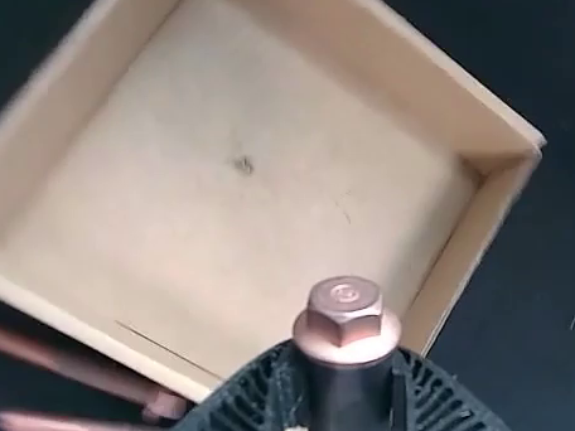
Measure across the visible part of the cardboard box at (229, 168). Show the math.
True size ≈ 17.3 cm
Endpoints: (46, 61), (456, 302)
Size in pixels = √((456 - 46)² + (302 - 61)²) = 476 px
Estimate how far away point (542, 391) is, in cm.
28.3
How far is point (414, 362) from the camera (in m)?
0.124
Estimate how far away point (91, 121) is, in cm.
22.3
